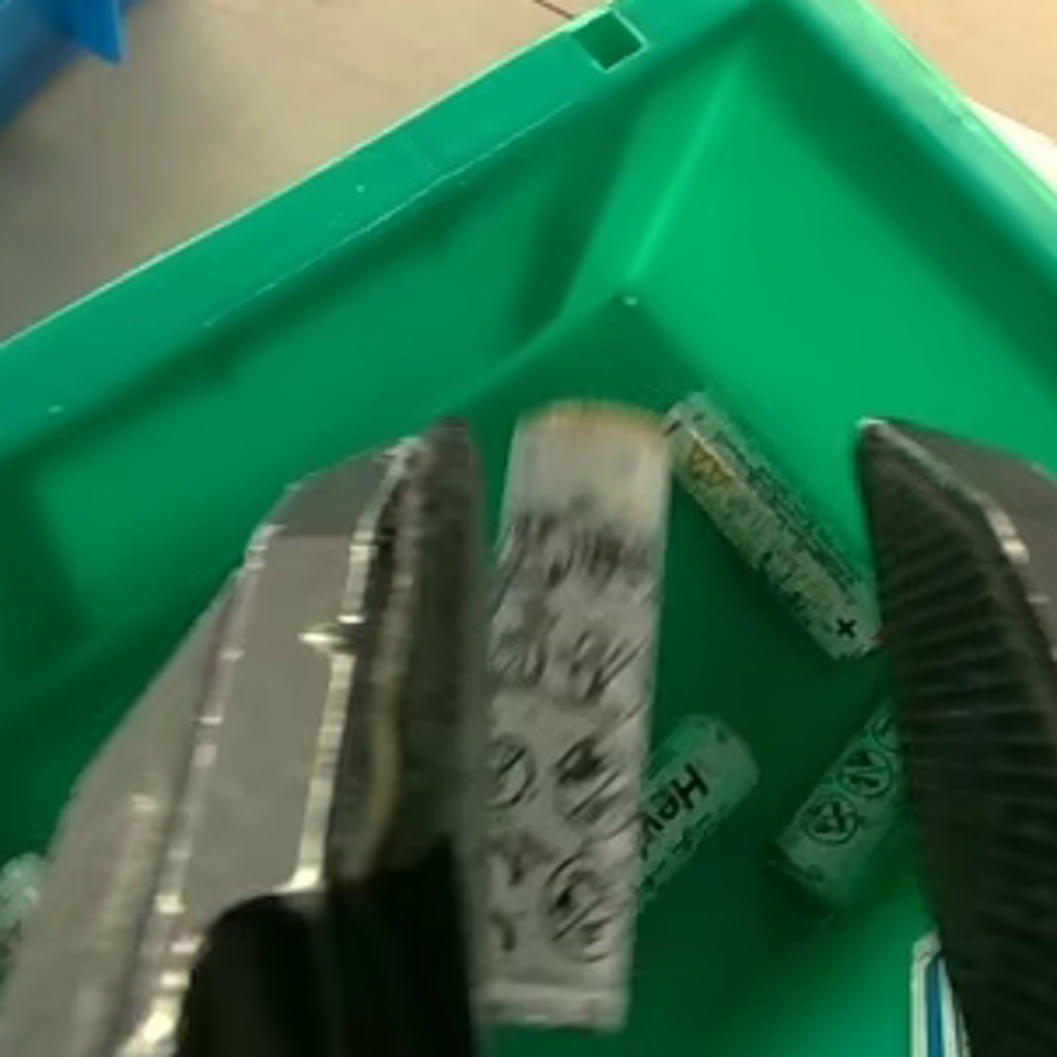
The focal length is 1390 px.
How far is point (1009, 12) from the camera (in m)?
0.280
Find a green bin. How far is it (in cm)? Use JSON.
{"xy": [103, 502], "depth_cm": 15.6}
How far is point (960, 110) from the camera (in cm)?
17.8
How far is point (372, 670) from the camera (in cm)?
6.7
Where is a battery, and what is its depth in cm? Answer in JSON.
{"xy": [568, 708], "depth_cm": 16.5}
